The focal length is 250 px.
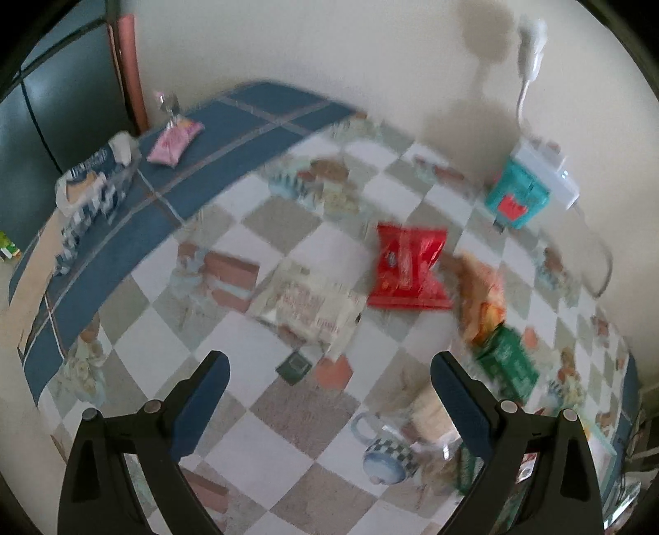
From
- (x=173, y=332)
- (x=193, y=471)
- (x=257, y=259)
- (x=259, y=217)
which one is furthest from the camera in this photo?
(x=259, y=217)

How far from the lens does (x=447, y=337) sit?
0.729 feet

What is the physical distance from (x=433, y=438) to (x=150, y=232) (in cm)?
34.0

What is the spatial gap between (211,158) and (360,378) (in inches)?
12.83

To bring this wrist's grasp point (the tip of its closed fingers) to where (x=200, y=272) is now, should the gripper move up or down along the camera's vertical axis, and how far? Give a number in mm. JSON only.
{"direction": "up", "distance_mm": 45}

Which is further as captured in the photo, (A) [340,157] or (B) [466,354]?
(A) [340,157]

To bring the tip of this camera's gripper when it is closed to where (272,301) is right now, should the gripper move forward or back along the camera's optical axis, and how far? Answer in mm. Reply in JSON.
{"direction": "forward", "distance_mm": 73}

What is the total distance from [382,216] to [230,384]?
231mm

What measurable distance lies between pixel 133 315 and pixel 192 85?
837 mm

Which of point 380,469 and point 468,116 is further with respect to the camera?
point 468,116

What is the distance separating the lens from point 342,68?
344 millimetres

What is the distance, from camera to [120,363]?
0.17 metres

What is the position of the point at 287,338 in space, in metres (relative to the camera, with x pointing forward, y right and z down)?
(0.204, -0.034, 0.046)

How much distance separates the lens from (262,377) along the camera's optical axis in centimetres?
18.7

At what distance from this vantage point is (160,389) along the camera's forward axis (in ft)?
0.55

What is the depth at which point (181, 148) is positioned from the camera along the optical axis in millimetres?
275

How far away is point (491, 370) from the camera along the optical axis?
0.559 feet

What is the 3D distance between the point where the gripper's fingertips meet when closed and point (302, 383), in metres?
0.08

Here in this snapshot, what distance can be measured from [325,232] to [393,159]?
0.18 meters

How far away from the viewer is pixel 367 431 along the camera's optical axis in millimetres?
178

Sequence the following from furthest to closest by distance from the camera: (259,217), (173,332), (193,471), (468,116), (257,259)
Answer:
(468,116)
(259,217)
(257,259)
(173,332)
(193,471)

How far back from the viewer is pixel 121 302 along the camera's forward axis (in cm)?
19.1

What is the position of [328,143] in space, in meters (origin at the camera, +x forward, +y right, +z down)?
(0.327, 0.000, -0.201)

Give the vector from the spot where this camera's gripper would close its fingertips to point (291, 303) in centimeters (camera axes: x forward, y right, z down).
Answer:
(7.0, -2.9, -1.8)

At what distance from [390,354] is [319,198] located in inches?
7.20

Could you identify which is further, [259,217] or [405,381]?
[259,217]

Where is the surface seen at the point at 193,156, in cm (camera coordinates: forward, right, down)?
(29.0, -19.1, -18.0)
